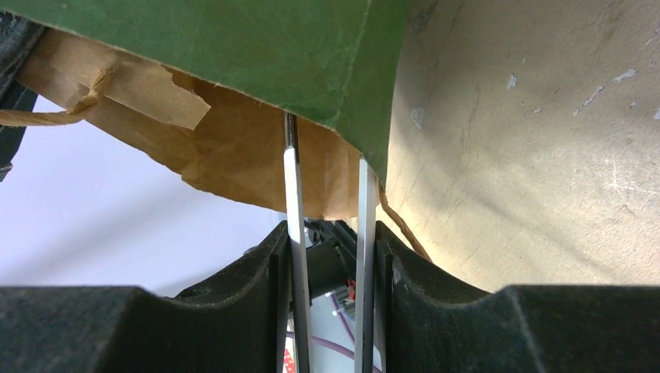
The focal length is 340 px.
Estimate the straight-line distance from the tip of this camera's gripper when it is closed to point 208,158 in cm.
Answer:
7.6

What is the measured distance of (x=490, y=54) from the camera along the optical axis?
200mm

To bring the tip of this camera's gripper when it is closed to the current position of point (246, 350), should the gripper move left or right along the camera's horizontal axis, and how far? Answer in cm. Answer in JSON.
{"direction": "left", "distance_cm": 1.6}

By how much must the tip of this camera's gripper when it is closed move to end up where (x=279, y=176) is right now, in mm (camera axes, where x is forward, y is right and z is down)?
(42, -31, -24)

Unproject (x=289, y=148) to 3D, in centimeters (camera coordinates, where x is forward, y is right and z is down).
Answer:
(12.4, -1.7, -1.6)

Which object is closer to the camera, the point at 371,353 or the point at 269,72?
the point at 269,72

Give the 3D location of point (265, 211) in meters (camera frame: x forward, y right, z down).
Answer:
(0.731, -0.153, 0.045)

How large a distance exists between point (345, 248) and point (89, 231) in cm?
44.9

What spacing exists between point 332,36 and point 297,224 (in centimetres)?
6.3

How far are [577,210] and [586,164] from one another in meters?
0.026

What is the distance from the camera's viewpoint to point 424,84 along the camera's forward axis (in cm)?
25.4

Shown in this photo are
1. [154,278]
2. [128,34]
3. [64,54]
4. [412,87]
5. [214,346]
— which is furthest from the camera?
[154,278]

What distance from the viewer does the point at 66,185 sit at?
0.511m

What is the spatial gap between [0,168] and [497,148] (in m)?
0.259

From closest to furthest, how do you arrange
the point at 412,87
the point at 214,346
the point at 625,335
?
the point at 625,335 < the point at 214,346 < the point at 412,87

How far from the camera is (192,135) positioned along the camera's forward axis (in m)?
0.167

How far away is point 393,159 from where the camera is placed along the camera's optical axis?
1.035ft

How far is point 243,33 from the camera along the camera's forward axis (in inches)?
3.36

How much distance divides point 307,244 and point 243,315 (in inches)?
19.36

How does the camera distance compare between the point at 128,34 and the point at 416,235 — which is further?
the point at 416,235

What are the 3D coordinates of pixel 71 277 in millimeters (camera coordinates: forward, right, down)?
(588, -471, 154)

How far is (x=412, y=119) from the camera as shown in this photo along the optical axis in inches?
10.89

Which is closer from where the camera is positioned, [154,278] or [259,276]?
[259,276]

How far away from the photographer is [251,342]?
0.069 meters

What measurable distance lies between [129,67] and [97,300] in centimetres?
11.9

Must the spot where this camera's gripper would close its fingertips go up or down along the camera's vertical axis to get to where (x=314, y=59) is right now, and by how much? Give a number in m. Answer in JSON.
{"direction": "up", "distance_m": 0.051}

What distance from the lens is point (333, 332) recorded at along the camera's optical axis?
0.547m
